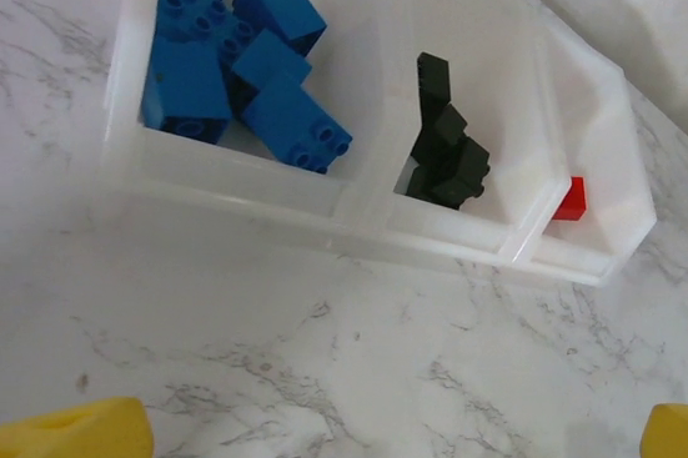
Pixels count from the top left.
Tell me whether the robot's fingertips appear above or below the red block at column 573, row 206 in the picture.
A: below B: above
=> A
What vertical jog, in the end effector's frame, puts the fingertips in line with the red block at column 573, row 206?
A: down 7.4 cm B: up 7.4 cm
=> A
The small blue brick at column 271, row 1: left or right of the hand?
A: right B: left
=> B
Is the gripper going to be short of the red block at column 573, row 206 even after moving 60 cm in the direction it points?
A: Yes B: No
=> B
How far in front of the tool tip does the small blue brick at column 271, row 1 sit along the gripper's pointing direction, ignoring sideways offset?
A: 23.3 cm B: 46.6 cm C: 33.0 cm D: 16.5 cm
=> A
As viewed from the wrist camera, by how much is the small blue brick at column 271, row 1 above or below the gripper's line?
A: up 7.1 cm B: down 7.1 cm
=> A
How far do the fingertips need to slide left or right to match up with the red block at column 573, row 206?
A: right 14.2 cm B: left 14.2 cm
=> A
